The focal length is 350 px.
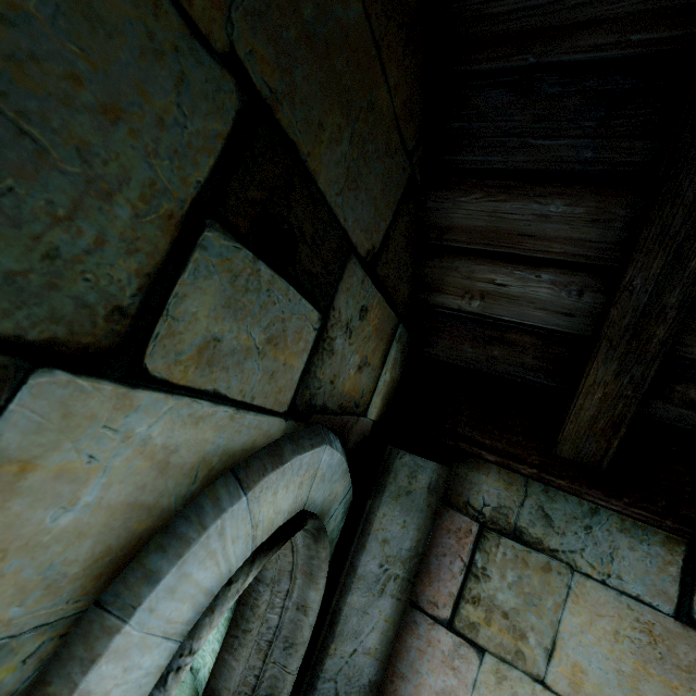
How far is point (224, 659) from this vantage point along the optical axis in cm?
137

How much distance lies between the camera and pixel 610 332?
3.76 ft

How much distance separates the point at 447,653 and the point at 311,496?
0.99 meters

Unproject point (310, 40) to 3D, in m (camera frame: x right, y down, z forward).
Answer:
(-0.08, -0.62, 0.70)

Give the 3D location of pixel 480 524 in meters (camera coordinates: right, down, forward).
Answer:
(0.58, 0.78, 1.53)

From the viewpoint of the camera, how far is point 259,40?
0.60 m

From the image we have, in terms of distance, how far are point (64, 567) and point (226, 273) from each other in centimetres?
55

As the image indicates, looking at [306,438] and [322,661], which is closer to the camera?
[306,438]

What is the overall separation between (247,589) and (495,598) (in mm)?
1017

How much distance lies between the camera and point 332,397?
119cm

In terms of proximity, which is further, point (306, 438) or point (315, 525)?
point (315, 525)

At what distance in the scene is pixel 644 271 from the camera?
104 cm

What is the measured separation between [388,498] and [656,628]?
1020 mm

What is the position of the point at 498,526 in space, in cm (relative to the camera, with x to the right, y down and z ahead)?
(65, 77, 150)

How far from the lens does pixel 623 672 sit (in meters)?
1.24

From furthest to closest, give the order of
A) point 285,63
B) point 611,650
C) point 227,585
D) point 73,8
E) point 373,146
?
point 611,650
point 373,146
point 227,585
point 285,63
point 73,8

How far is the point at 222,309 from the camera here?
0.69 m

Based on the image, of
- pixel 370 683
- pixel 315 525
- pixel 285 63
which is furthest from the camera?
pixel 370 683

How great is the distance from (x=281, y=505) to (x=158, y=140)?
893 millimetres

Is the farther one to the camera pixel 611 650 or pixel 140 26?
pixel 611 650

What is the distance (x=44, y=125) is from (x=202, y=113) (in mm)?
227

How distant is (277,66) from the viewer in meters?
0.65

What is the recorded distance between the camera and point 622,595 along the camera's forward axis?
4.25ft
